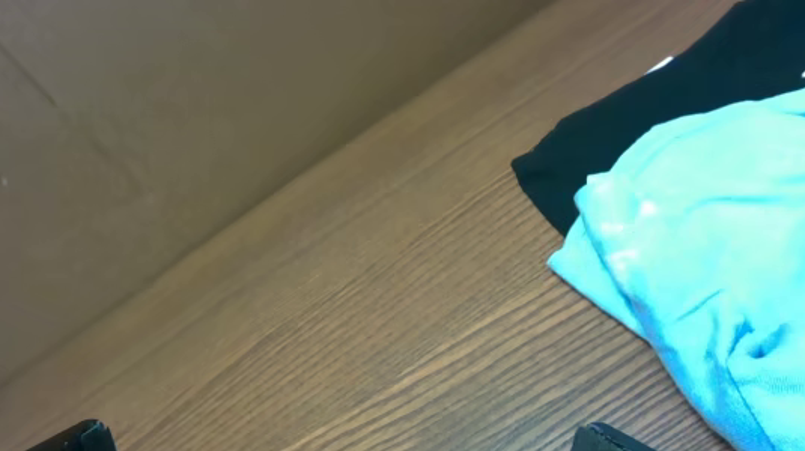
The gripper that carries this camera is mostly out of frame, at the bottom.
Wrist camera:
**Distance from the end of the fingers to the black fabric seen at x=745, y=62, please. (in mm)**
418

